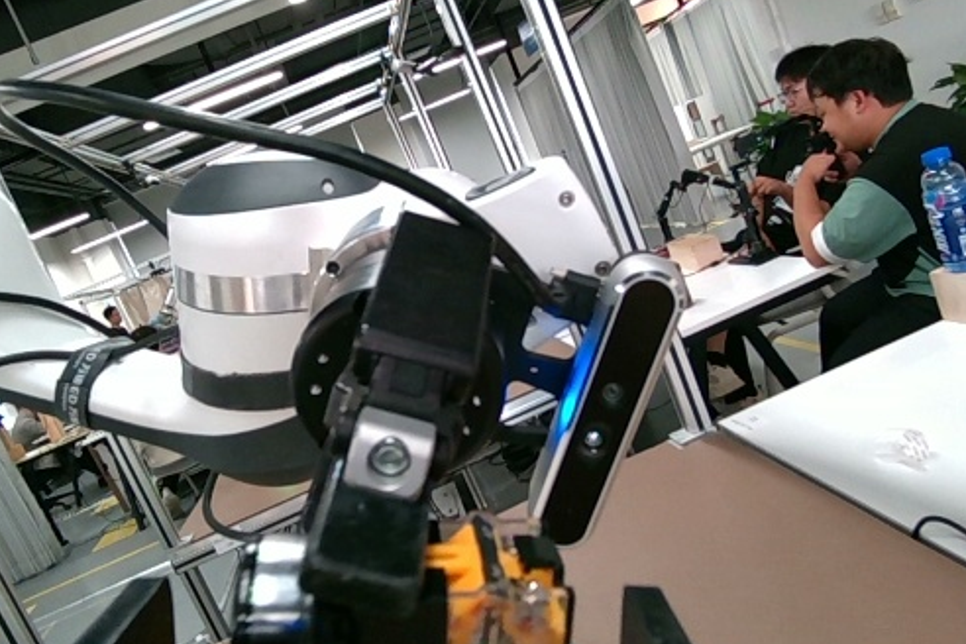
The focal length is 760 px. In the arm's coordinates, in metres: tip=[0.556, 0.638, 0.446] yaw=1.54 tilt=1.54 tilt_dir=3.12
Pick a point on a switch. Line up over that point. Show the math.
Switch: at (503, 635)
Going straight down, the gripper lands: below the image
Offset right in the image ≈ 0.012 m
Offset up in the image ≈ 0.028 m
Image right, in the arm's axes = (cos(yaw), sin(yaw)) = (cos(1.54), sin(1.54)) = (0.031, 1.000)
Image up, in the arm's axes = (-sin(yaw), cos(yaw)) = (-1.000, 0.031)
Move = offset right × image right + offset up × image up = 0.012 × (0.031, 1.000) + 0.028 × (-1.000, 0.031) = (-0.028, 0.013) m
New position = tip + move = (0.556, 0.638) + (-0.028, 0.013) = (0.528, 0.651) m
Length of the move = √((-0.028)² + 0.013²) = 0.031 m
Lined up to begin with (within 0.02 m)? 0.031 ≥ 0.02, so no
